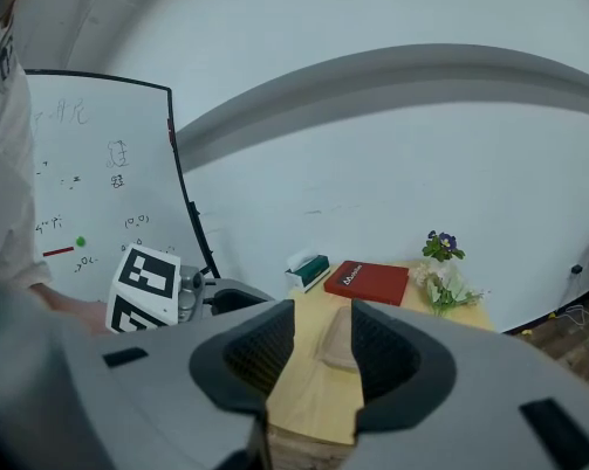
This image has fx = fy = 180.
Between the spot at pixel (464, 126) and the spot at pixel (213, 186), the one more in the foreground is the spot at pixel (464, 126).
Between the spot at pixel (408, 138) and the spot at pixel (196, 101), the one lying at greater depth is the spot at pixel (196, 101).
Of the spot at pixel (347, 185) and the spot at pixel (361, 340), the camera is farther from the spot at pixel (347, 185).
The spot at pixel (196, 101) and the spot at pixel (347, 185) sit about 70.5 centimetres from each other.
From the lens, the spot at pixel (261, 88) is about 48.7 centimetres away.
A string stretched from the spot at pixel (408, 138) to the spot at pixel (361, 340) would measure 65.9 centimetres.
